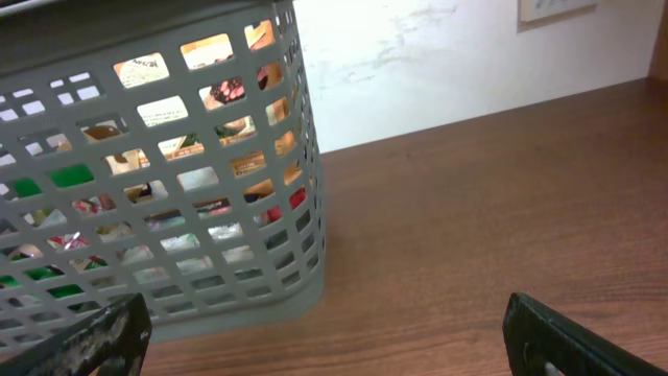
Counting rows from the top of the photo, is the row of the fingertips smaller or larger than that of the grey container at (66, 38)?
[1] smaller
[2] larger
[2] larger
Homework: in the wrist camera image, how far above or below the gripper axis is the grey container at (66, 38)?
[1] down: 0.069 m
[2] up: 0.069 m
[2] up: 0.069 m
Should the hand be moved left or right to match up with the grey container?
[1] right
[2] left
[2] left
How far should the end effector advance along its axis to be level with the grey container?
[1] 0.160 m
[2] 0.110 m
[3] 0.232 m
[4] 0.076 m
[2] 0.110 m
